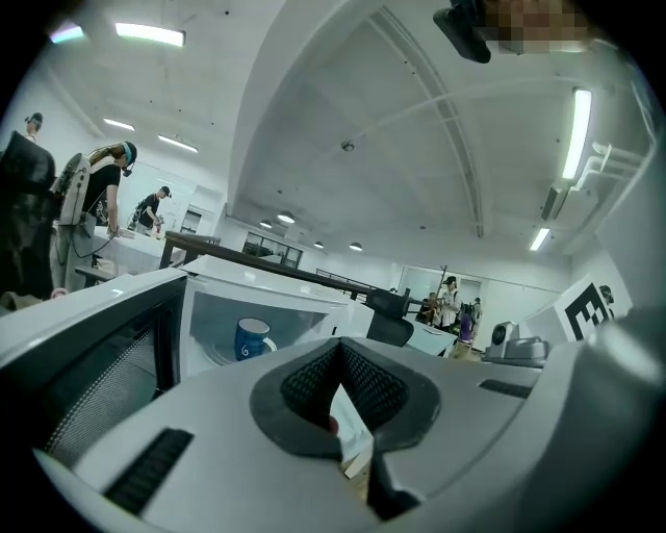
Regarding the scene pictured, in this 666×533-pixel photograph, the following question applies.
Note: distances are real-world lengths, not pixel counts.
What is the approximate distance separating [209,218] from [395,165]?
513.6 cm

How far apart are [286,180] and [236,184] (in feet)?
5.831

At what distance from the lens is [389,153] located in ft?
8.155

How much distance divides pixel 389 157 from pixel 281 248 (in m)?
4.552

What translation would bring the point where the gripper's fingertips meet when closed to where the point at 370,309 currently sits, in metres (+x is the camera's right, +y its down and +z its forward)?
(0.087, 0.065, 0.286)

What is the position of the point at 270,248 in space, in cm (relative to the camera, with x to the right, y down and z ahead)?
(-239.0, -60.5, 557.0)

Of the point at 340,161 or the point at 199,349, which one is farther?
the point at 340,161

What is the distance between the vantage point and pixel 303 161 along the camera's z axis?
3232mm

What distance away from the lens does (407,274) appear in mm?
5628

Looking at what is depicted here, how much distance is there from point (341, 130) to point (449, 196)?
8.915 feet

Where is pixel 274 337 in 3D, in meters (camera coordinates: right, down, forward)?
(-0.177, 0.216, 0.421)

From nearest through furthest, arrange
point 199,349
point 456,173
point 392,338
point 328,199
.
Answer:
point 199,349 → point 392,338 → point 456,173 → point 328,199

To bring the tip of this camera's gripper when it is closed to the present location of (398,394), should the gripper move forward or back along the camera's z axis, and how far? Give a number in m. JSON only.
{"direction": "back", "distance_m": 0.058}

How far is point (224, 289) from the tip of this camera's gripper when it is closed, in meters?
0.223

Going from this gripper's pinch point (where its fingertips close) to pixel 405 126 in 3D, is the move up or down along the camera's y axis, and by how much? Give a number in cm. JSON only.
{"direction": "up", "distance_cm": 216.5}

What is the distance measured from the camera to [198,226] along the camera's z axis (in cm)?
375.4

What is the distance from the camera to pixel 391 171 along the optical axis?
2.924 metres

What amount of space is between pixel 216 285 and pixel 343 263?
5.686 metres

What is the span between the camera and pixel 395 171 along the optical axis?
2.881 meters

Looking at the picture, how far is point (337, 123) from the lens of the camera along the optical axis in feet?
6.916

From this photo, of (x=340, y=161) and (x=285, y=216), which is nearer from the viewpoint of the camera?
(x=340, y=161)

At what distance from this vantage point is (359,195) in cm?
413.1

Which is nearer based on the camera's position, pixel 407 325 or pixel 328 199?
pixel 407 325

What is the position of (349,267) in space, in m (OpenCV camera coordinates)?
(0.548, 0.093, 5.859)

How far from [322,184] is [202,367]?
175.04 inches

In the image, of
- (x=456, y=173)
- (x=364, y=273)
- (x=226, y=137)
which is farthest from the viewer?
(x=364, y=273)

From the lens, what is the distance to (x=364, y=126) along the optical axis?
2.055 metres
